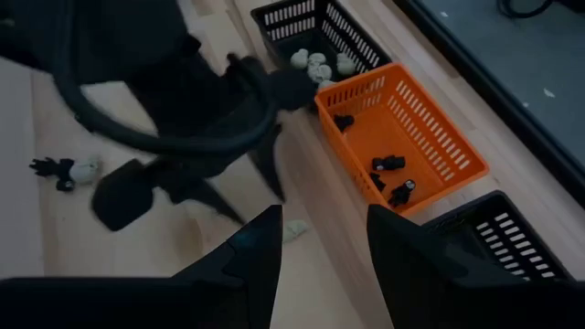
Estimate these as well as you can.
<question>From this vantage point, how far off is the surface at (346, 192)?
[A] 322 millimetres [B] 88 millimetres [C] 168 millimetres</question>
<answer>A</answer>
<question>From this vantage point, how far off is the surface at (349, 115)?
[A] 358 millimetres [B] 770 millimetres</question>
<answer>A</answer>
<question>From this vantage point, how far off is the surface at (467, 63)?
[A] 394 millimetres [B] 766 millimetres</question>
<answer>A</answer>
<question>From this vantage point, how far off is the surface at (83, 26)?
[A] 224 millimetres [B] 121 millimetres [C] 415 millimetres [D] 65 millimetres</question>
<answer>B</answer>
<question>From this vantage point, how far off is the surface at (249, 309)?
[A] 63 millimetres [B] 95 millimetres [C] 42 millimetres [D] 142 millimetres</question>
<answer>A</answer>
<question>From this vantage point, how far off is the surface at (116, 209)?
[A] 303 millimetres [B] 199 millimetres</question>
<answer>B</answer>
